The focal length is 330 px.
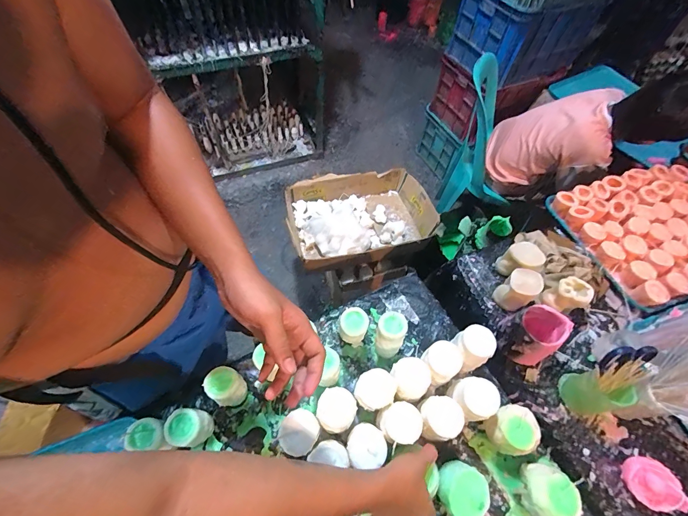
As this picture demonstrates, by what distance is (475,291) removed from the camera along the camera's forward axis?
0.744 meters

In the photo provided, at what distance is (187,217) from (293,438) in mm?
347

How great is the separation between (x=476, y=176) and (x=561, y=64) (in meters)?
0.649

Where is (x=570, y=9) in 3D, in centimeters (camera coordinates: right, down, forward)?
(82.1, -90.1, 120.5)

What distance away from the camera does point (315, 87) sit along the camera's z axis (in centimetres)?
166.8

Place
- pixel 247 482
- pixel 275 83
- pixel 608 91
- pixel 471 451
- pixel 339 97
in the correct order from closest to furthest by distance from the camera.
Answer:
1. pixel 247 482
2. pixel 471 451
3. pixel 608 91
4. pixel 275 83
5. pixel 339 97

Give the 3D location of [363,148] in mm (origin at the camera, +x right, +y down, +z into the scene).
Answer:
(109, -626, 1892)

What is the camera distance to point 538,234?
0.822m

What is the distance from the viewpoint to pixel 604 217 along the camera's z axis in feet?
2.665

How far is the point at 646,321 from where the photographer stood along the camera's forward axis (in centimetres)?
70.7

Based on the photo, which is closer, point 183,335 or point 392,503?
point 392,503

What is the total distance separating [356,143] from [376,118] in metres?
0.198

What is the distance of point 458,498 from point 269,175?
1.583 metres

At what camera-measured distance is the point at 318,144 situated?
1.808 m

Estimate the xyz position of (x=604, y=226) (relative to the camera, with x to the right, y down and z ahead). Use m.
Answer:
(0.617, -0.075, 0.788)

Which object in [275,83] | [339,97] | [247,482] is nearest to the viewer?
[247,482]

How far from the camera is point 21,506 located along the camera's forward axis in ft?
0.658

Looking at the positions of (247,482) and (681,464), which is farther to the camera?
(681,464)

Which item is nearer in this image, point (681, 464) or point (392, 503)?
point (392, 503)

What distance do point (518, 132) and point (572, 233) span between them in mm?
501

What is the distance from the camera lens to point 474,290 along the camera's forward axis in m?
0.746

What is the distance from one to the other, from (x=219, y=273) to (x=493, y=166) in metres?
1.160

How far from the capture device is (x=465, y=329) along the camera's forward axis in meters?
0.586
